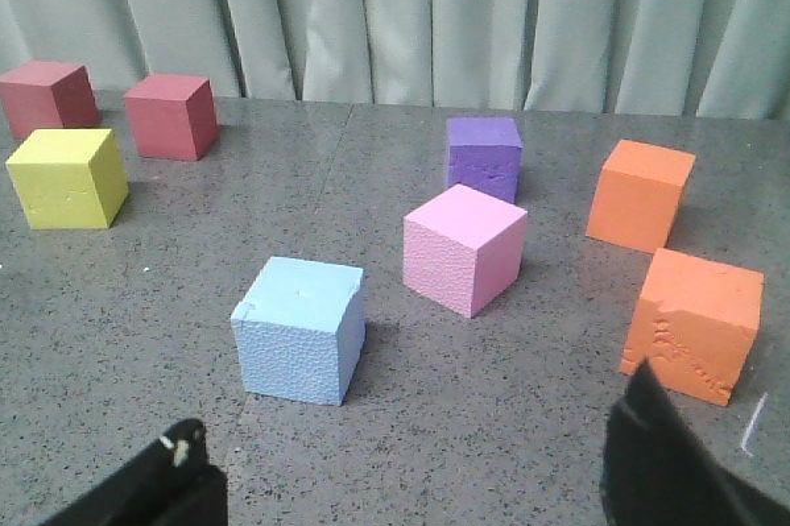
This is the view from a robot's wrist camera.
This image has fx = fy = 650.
**Question:** Estimate how far the smooth block located at [298, 322] sits to the left or right of the gripper tips.
**Answer:** Roughly 5.7cm to the left for the smooth block located at [298, 322].

**Question:** Report the distance the smooth block located at [298, 322] lies ahead of the fingertips along the gripper's heading.
**Answer:** Roughly 22.5cm ahead of the tips.

